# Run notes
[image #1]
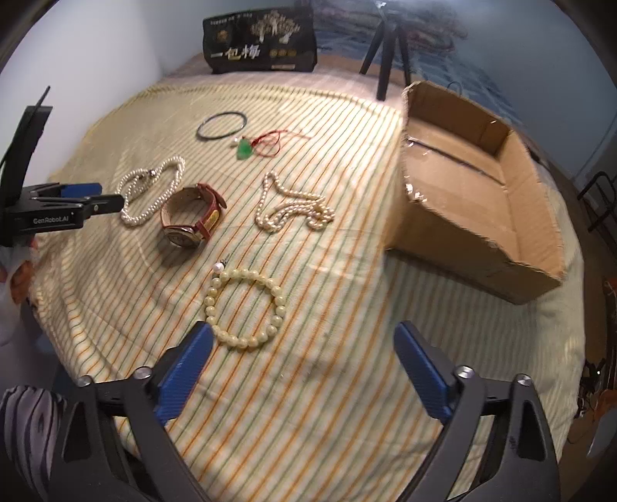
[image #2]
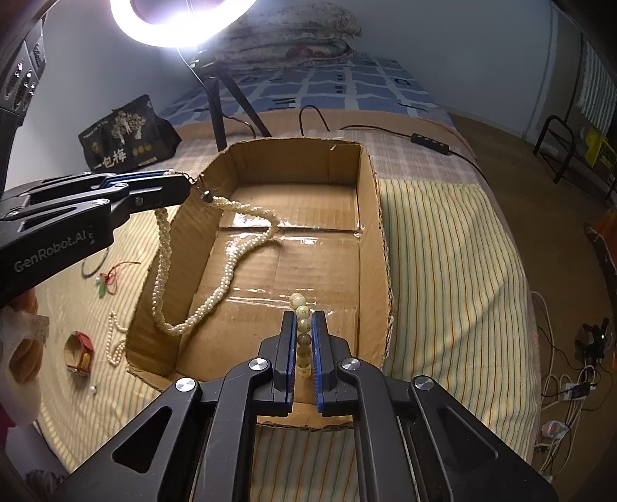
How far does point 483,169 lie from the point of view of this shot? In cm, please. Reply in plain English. Point 483,169 sits about 83.4 cm away.
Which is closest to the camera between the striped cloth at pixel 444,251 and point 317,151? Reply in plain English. The striped cloth at pixel 444,251.
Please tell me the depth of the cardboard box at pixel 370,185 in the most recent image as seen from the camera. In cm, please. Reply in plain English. Roughly 20.4 cm.
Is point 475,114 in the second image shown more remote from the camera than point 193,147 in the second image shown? yes
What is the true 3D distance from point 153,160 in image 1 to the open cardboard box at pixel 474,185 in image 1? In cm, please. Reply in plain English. I get 39.8 cm.
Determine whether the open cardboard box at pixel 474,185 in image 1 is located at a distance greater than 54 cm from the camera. no
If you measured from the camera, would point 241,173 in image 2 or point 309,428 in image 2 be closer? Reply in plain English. Looks like point 309,428 in image 2.
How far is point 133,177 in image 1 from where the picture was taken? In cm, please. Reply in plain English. Depth: 23.3 cm.
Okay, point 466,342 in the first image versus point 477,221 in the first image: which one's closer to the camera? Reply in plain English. Point 466,342 in the first image is closer.
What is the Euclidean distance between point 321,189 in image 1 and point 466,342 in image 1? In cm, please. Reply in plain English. Roughly 18.5 cm in a straight line.
